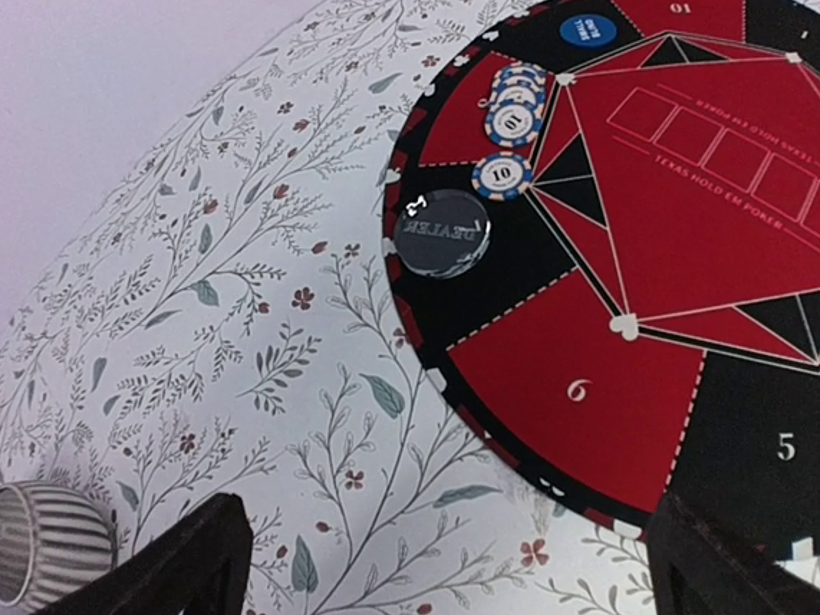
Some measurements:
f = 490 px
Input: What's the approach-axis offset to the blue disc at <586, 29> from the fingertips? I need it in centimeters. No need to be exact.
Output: ~36 cm.
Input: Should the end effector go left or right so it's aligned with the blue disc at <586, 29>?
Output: Right.
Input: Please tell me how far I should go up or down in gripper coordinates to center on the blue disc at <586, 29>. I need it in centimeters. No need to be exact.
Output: 12 cm up.
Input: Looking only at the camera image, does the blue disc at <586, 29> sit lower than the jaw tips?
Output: No.
